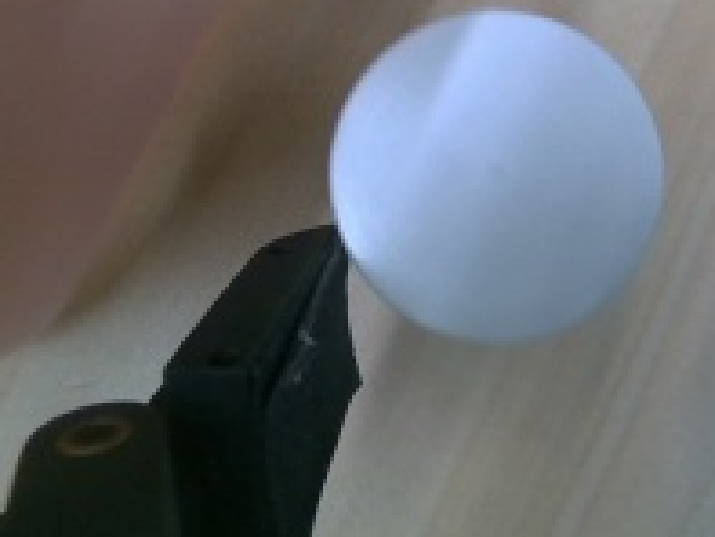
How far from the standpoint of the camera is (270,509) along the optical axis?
0.072 metres

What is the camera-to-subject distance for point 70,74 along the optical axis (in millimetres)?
114

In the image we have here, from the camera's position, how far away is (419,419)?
15.2 centimetres

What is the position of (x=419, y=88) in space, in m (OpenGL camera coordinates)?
(0.007, 0.019, -0.082)

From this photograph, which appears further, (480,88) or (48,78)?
(48,78)

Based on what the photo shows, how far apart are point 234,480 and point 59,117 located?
6.9 centimetres

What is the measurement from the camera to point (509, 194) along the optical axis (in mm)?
81

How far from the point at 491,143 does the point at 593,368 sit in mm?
81

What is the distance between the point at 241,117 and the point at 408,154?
0.249 feet

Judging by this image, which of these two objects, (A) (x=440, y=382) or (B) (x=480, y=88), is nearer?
(B) (x=480, y=88)

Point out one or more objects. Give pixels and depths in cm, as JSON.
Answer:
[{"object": "white cap", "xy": [499, 175], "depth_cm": 8.1}]

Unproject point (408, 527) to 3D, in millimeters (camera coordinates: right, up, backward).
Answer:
(10, -50, -153)

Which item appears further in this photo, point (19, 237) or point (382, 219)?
point (19, 237)

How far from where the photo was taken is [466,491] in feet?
0.498

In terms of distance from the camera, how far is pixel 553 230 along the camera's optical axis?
82mm

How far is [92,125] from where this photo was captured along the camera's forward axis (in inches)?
5.07

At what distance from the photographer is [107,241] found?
0.156 m

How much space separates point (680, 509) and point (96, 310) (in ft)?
0.387
